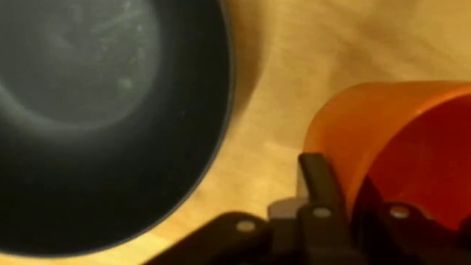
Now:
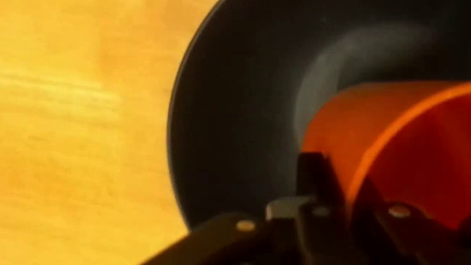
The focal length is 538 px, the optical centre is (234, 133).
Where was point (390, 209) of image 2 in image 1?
on the gripper
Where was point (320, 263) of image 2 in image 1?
on the gripper
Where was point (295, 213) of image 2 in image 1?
on the gripper
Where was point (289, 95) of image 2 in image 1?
out of view
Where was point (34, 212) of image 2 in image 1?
out of view
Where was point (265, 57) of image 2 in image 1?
out of view
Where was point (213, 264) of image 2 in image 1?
on the gripper
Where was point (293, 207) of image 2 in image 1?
on the gripper
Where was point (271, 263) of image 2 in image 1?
on the gripper
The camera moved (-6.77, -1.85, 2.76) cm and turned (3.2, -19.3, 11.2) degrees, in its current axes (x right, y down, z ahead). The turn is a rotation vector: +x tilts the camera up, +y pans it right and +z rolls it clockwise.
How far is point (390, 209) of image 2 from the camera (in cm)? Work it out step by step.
Match in image 1: it moves with the camera, so can't triangulate
Depth by eye ≈ 13.0 cm
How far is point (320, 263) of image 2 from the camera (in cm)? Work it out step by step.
Match in image 1: it moves with the camera, so can't triangulate
Depth by eye ≈ 10.0 cm
